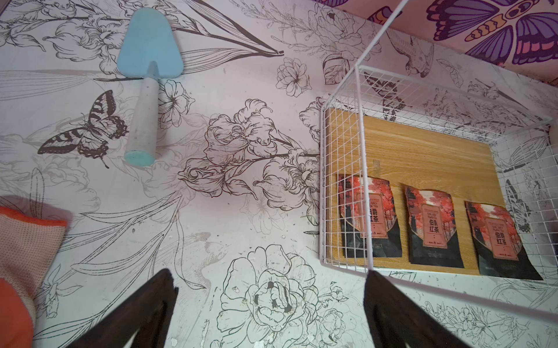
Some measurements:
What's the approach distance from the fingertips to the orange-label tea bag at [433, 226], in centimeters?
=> 13.1 cm
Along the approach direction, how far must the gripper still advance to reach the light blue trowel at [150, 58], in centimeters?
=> 21.1 cm
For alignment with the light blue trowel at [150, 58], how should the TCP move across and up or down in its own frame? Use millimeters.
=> left 148 mm, then up 95 mm
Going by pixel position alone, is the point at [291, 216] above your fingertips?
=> yes
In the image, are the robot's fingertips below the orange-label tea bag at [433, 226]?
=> yes
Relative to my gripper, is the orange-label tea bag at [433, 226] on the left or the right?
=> right
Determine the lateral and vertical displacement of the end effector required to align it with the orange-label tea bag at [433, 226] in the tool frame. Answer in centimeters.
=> right 20.9 cm, then down 8.5 cm
